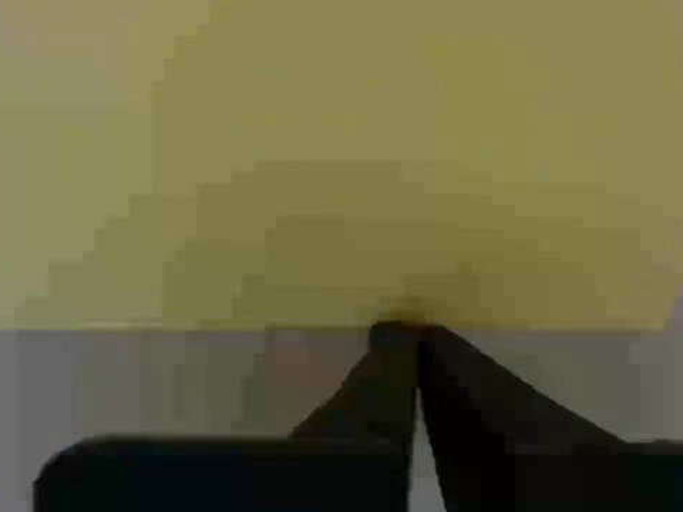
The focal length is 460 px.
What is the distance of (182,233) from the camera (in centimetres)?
10.1

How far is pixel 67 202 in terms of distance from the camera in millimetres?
100

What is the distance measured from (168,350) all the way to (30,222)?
39mm

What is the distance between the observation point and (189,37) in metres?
0.099

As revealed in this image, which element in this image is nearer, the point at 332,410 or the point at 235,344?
the point at 332,410

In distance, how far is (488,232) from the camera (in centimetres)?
10.3

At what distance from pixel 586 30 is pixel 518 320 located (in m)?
0.069

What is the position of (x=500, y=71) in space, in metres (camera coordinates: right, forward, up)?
(0.036, 0.102, 0.041)

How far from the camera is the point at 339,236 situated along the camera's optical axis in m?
0.102

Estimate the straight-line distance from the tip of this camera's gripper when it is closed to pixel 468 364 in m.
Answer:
0.031

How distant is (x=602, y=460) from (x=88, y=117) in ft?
0.354

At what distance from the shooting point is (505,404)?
2.51 inches

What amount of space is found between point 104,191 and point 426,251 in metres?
0.070

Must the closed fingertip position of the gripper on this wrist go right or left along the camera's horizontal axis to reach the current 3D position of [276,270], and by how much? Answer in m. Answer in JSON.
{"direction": "left", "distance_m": 0.031}

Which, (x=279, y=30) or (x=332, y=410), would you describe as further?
(x=279, y=30)

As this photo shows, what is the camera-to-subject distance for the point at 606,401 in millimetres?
106

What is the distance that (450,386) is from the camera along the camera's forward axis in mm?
76

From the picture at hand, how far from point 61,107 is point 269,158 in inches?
1.73

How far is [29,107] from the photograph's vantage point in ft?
0.325

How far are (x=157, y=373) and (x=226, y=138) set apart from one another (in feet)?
0.172

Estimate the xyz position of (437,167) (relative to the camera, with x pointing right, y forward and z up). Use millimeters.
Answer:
(22, 102, 20)

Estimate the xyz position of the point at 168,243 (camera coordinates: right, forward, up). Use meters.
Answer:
(-0.037, 0.102, 0.003)

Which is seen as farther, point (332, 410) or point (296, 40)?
point (296, 40)

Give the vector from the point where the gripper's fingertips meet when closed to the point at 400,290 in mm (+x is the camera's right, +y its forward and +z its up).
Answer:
(-4, -5, 12)
